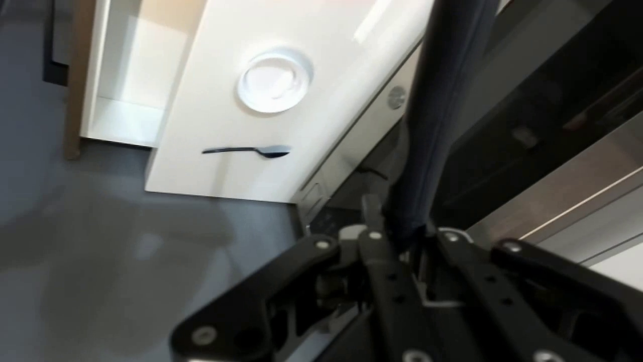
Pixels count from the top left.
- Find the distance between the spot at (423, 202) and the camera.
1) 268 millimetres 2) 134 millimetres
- 2
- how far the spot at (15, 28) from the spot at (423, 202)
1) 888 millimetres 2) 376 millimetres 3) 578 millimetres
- 1
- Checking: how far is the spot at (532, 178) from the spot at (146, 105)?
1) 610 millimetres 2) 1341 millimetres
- 1
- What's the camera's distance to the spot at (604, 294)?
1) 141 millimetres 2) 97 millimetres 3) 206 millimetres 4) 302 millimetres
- 2
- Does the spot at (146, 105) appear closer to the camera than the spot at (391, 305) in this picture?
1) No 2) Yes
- 1
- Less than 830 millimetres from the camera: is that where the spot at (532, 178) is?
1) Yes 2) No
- 1
